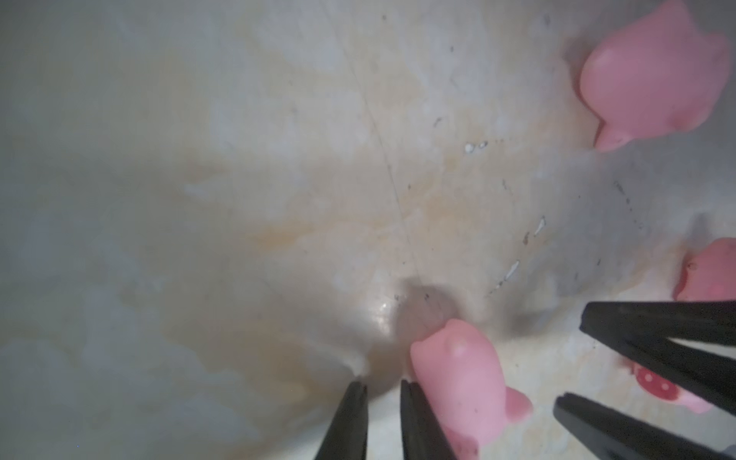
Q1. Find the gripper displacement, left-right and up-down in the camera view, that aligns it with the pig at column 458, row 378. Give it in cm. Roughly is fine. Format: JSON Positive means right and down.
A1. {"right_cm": 3, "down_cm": -2}

